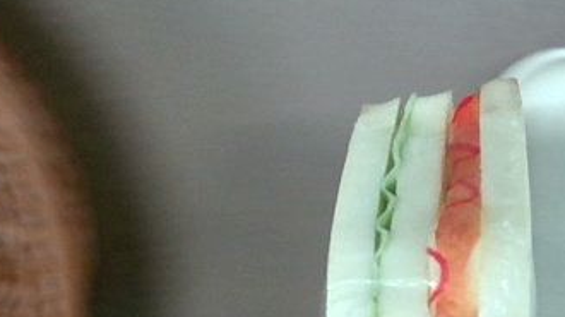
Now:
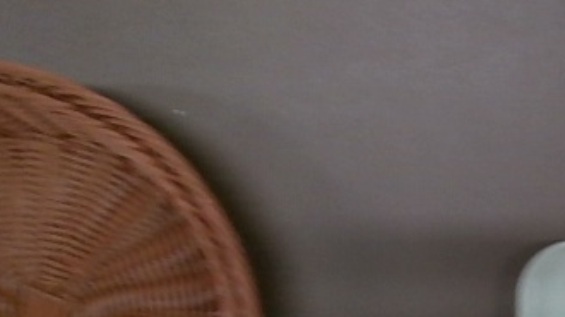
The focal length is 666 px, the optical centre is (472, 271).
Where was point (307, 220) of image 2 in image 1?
[158, 52]
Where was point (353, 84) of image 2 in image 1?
out of view
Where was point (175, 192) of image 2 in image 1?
out of view
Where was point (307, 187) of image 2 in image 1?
out of view
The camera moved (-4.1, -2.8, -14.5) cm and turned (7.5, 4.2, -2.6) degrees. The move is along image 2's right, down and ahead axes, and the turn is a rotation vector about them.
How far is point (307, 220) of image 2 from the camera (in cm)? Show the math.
In image 1: (158, 52)
Lens distortion: small
Without the rotation = (158, 52) rotated by (-7.5, -4.2, 2.6) degrees = (117, 124)
Parallax in x = 117 - 307 = -190 px
Pixels from centre = 117 - 472 = -355 px
Depth = (focal length * move right - pixels from centre * move ahead) / parallax = (666 * (-4.1) - (-355) * (-14.5)) / (-190) = (-2730.6 - 5147.5) / (-190) = -7878.1 / (-190) = 41.5 cm
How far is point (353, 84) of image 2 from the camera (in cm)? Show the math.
In image 1: out of view, so can't triangulate
Depth: about 39.4 cm
